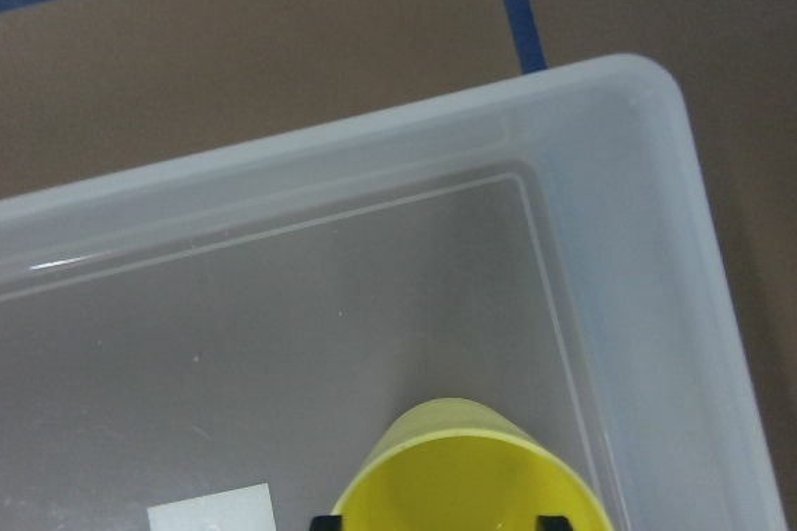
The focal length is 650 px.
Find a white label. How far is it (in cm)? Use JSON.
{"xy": [213, 510], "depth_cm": 24.0}
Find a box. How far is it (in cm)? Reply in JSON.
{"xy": [646, 209], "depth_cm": 17.2}
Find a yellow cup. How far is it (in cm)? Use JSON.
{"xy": [464, 475], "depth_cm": 23.1}
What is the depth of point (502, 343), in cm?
24.7
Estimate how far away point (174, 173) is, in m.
0.15
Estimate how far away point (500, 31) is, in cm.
25.7
